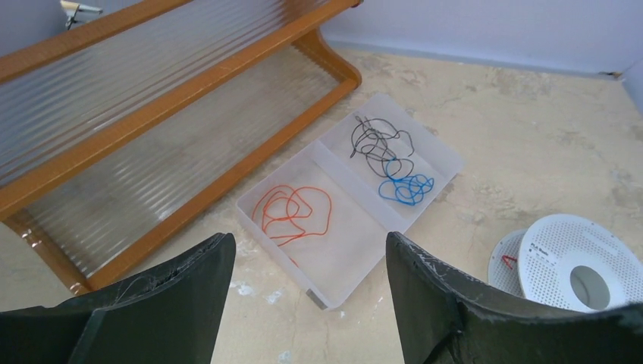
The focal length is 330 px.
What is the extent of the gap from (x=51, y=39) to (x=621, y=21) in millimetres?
930

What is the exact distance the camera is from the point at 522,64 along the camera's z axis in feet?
2.325

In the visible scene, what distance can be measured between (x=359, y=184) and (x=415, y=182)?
0.369 feet

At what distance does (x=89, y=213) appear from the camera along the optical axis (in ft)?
1.317

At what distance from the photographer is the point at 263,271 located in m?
0.413

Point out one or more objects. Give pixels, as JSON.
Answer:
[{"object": "blue cable", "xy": [405, 189]}, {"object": "loosely looped red cable", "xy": [292, 213]}, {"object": "tangled black cable", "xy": [374, 139]}]

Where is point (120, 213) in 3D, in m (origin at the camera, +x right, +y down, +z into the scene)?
(-0.260, 0.036, 0.409)

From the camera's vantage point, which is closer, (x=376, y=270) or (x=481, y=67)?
(x=376, y=270)

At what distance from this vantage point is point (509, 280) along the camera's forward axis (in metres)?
0.465

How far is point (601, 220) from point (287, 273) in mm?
537

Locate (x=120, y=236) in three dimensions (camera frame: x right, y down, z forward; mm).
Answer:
(-253, 63, 398)

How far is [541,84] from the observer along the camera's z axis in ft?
2.249

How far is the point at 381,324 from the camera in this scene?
409mm

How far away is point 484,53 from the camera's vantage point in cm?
69.0

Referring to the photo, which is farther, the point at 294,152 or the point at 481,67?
the point at 481,67

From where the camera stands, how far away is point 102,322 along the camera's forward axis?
0.199 feet

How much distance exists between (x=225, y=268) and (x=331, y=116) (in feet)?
1.423

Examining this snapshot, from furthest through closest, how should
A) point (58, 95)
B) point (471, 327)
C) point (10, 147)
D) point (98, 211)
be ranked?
point (98, 211) → point (58, 95) → point (10, 147) → point (471, 327)
